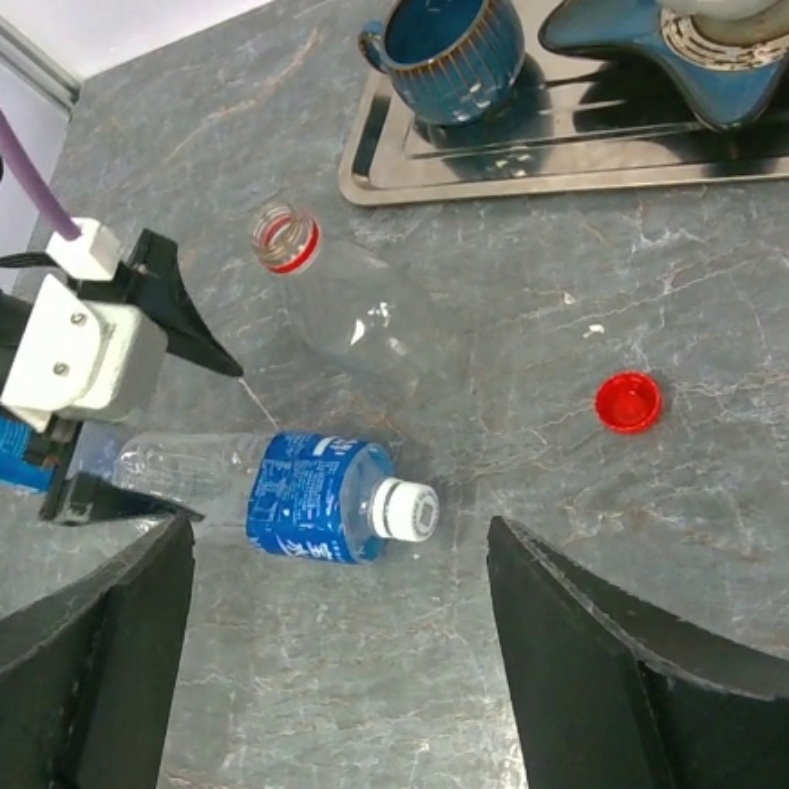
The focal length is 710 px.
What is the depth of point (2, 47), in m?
0.774
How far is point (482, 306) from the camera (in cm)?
41.7
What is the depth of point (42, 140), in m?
0.831
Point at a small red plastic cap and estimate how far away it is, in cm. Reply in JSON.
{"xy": [619, 400], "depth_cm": 35.1}
